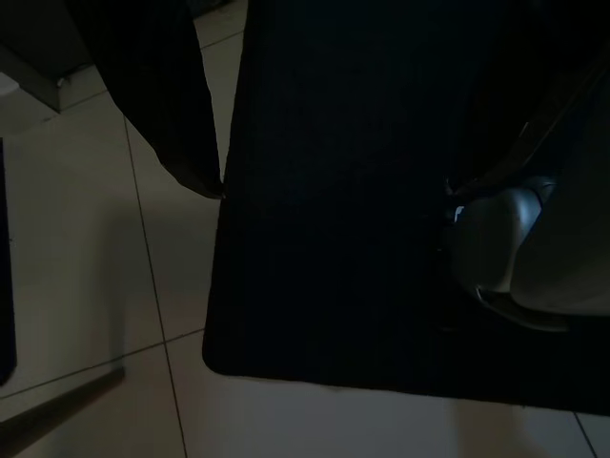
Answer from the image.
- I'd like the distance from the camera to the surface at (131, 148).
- approx. 0.872 m
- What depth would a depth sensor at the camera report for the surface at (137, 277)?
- approx. 0.782 m
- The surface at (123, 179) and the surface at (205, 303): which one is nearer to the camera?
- the surface at (205, 303)
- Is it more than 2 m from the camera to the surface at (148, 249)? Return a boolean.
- false
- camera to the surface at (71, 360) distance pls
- approx. 0.767 m
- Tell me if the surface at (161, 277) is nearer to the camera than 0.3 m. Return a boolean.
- false
